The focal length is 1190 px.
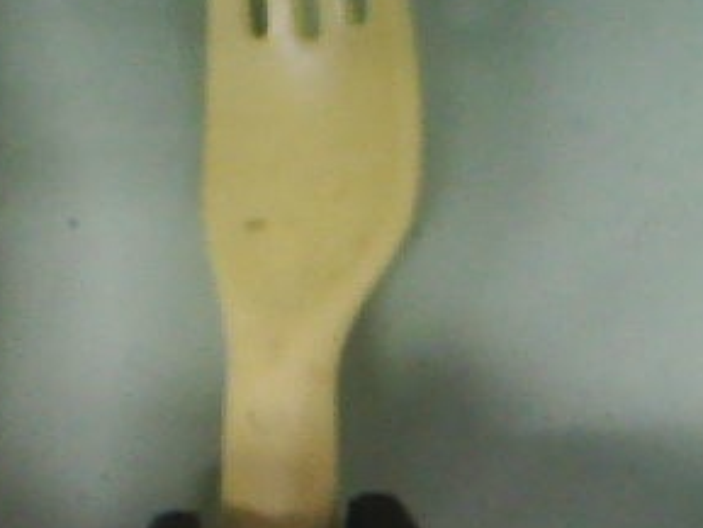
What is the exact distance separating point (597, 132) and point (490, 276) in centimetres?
2.2

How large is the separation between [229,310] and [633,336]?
0.05m

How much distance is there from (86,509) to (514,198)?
6.0 cm

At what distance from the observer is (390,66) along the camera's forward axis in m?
0.13

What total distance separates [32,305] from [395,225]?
40 millimetres

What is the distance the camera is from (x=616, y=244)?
144mm

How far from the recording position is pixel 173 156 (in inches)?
5.24

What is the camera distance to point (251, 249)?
12.3 centimetres

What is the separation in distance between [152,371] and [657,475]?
6.0 centimetres

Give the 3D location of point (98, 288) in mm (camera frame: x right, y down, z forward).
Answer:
(-28, 3, 130)

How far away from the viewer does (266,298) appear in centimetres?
12.2

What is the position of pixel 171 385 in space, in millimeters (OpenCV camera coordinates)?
(-20, 13, 131)

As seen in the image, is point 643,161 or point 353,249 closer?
point 353,249

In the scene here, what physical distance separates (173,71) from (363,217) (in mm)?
29

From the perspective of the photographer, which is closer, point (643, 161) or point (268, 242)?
point (268, 242)

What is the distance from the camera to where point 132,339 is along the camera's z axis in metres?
0.13

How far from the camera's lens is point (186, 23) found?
0.14 m

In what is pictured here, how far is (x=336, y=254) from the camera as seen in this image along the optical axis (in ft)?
0.40

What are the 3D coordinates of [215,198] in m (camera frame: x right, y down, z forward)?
(-0.014, -0.007, 0.124)

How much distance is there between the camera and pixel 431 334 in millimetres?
138
